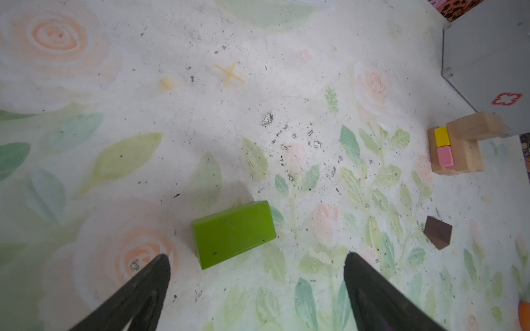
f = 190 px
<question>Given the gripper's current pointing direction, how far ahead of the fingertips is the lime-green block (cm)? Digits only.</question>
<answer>4.1</answer>
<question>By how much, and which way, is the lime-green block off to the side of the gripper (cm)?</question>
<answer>left by 1.7</answer>
